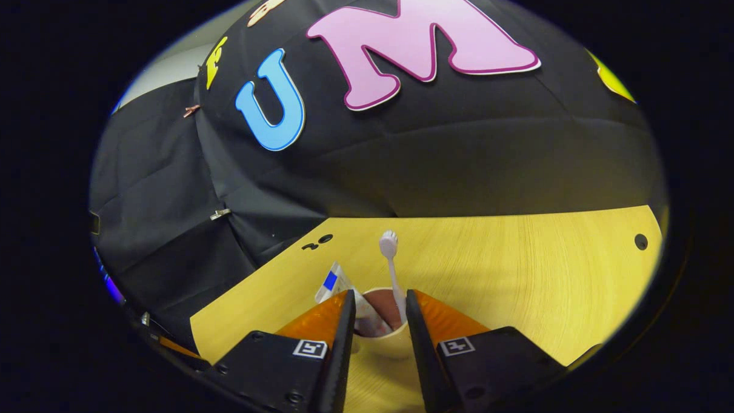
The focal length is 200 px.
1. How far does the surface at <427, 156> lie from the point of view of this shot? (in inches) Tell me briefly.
In this image, the depth of the surface at <427, 156> is roughly 13.9 inches.
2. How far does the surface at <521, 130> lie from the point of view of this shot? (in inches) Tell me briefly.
In this image, the depth of the surface at <521, 130> is roughly 8.8 inches.
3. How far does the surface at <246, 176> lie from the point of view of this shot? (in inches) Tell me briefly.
In this image, the depth of the surface at <246, 176> is roughly 29.3 inches.
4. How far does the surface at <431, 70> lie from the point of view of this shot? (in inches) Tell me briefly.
In this image, the depth of the surface at <431, 70> is roughly 9.1 inches.
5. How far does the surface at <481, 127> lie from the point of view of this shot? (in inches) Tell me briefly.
In this image, the depth of the surface at <481, 127> is roughly 10.3 inches.
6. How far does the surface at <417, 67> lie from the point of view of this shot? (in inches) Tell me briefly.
In this image, the depth of the surface at <417, 67> is roughly 9.3 inches.
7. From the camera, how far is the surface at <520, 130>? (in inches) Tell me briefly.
Seen from the camera, the surface at <520, 130> lies at a depth of 8.8 inches.
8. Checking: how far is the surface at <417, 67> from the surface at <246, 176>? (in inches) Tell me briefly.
The distance of the surface at <417, 67> from the surface at <246, 176> is about 31.9 inches.
